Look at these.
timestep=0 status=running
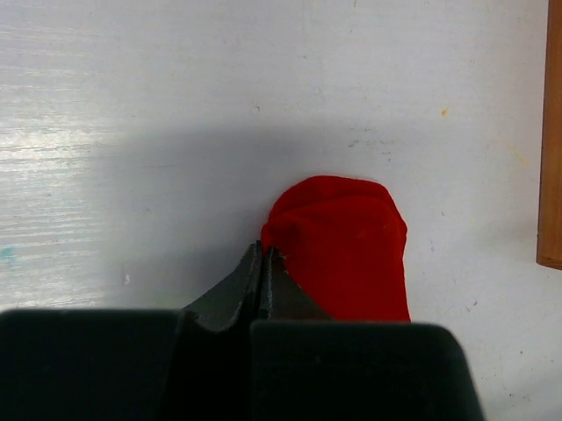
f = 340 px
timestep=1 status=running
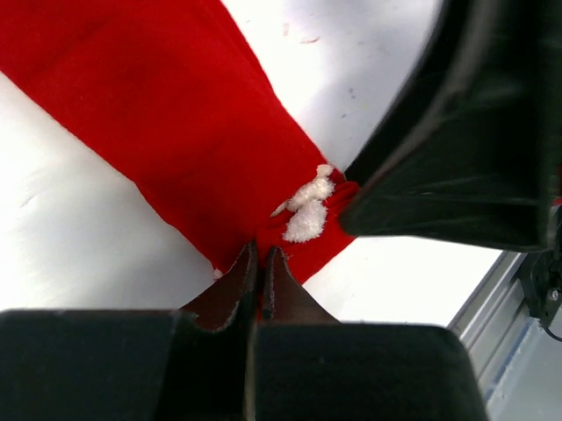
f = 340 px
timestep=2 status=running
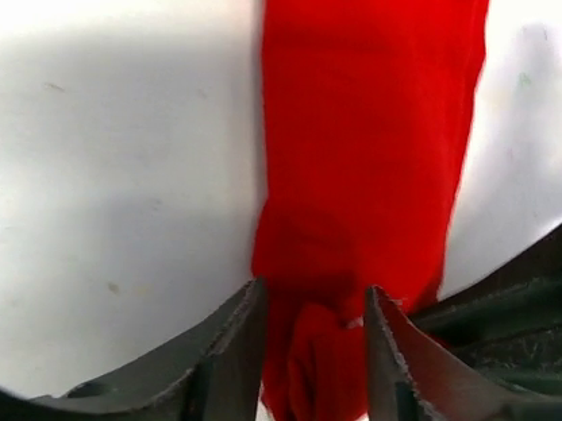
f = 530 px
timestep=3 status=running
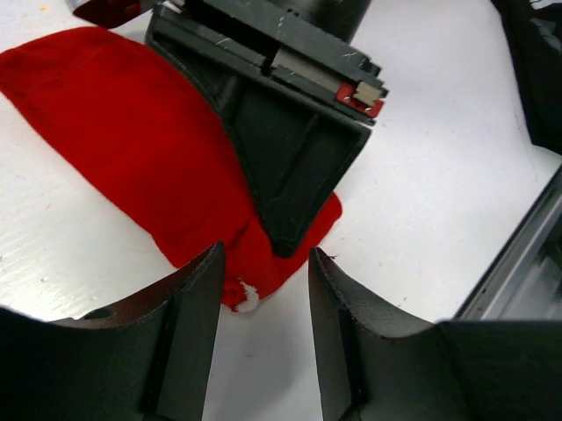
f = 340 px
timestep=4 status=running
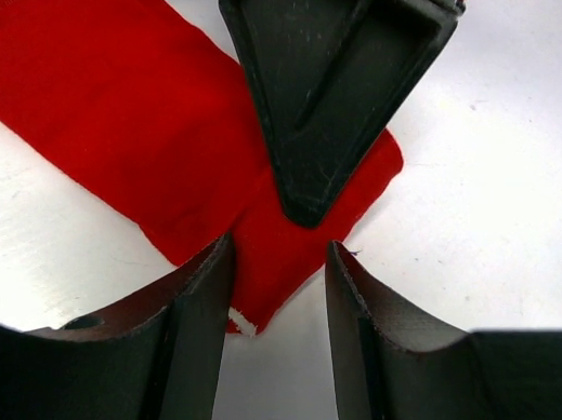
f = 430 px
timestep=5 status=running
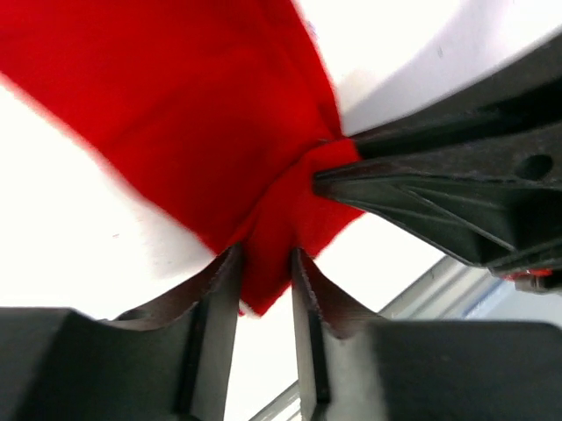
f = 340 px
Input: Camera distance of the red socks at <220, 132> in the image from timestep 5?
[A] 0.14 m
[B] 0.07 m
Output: [A] 0.14 m
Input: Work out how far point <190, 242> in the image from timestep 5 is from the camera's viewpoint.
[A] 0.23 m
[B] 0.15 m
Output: [B] 0.15 m
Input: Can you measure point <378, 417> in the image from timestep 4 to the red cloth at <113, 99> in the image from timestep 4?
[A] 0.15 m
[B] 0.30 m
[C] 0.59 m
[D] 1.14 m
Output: [A] 0.15 m
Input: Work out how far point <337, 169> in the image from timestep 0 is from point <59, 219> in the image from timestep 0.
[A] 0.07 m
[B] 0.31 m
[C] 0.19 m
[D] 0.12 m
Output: [D] 0.12 m
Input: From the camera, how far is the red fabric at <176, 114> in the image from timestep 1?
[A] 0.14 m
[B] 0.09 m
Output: [A] 0.14 m
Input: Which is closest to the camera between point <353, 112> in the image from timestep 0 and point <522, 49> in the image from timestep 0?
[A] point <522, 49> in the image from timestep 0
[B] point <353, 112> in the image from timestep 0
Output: [B] point <353, 112> in the image from timestep 0
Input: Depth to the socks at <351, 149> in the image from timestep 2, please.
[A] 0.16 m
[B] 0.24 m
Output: [A] 0.16 m
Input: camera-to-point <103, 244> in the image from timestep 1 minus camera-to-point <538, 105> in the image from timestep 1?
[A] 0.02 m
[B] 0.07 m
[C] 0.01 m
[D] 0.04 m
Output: [D] 0.04 m
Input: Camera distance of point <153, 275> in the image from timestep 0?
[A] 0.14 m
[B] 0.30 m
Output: [A] 0.14 m
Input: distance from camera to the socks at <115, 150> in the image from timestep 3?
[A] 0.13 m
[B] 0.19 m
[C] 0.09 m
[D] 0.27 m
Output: [B] 0.19 m
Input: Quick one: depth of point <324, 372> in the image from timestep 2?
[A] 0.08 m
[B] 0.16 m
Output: [B] 0.16 m
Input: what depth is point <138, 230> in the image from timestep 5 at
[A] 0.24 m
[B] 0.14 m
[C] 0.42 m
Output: [B] 0.14 m
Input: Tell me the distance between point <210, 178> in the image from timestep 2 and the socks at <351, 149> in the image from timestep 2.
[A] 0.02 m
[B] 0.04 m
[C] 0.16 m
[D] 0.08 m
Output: [B] 0.04 m
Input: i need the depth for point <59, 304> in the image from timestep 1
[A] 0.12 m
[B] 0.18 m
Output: [A] 0.12 m
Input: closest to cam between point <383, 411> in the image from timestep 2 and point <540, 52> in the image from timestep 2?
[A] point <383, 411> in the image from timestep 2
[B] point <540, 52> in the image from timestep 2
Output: [A] point <383, 411> in the image from timestep 2
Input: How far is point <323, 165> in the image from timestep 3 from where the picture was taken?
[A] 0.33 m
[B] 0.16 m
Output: [B] 0.16 m
